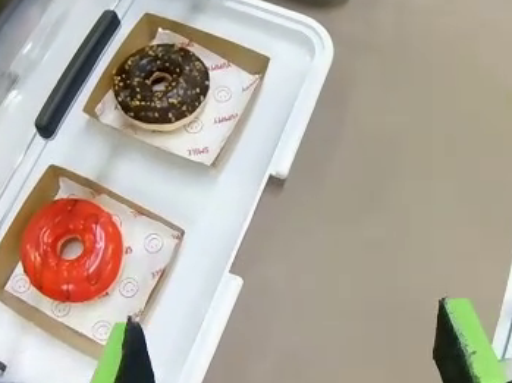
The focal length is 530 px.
What's the actual width across the chocolate donut @ (162, 82)? Give it in cm. Digits only. 9.2
